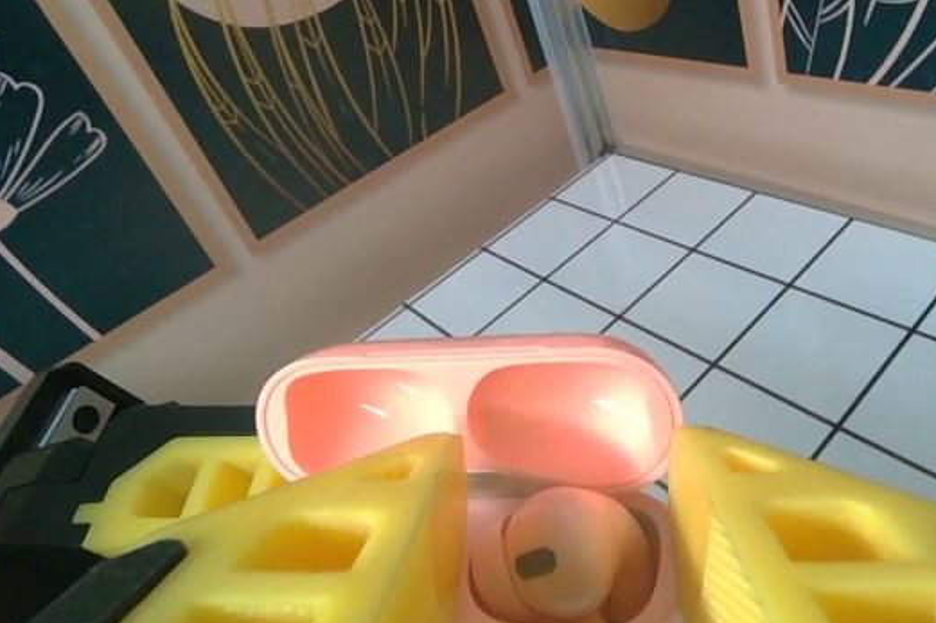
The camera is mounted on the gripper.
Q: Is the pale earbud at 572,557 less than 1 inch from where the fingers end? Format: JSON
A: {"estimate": true}
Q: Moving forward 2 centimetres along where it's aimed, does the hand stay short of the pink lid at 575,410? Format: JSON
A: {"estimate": false}
